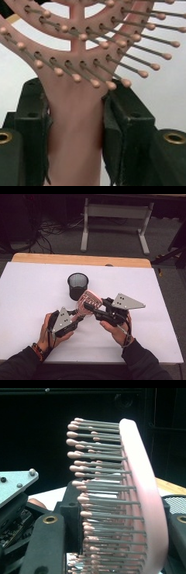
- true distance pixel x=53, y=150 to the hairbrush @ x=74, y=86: 2.5 cm
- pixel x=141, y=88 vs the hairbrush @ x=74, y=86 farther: pixel x=141, y=88
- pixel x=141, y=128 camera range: 8.3 cm
